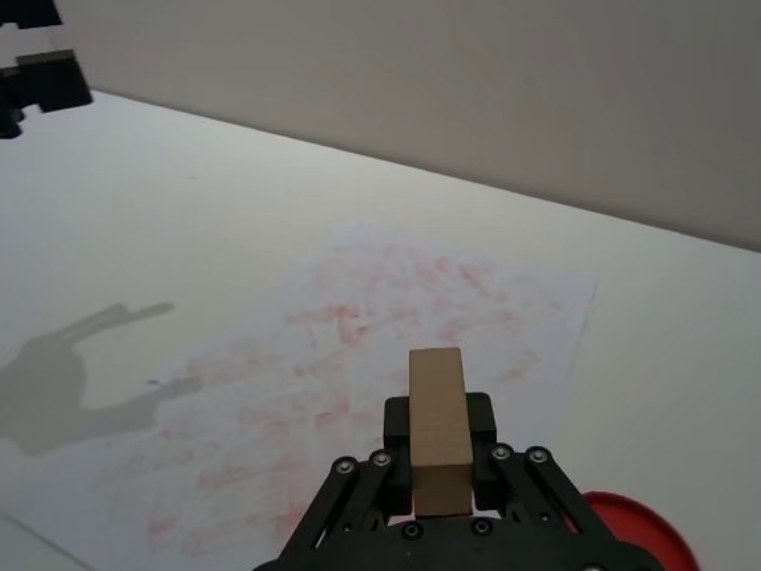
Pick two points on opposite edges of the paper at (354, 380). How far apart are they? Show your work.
Real span ≈ 34.6 cm
Opposite edges: (32, 528), (584, 276)
Span in the image = √((584 − 32)² + (528 − 276)²) = 607 px
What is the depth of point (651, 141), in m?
0.425
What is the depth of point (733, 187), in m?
0.412
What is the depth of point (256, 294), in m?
0.365
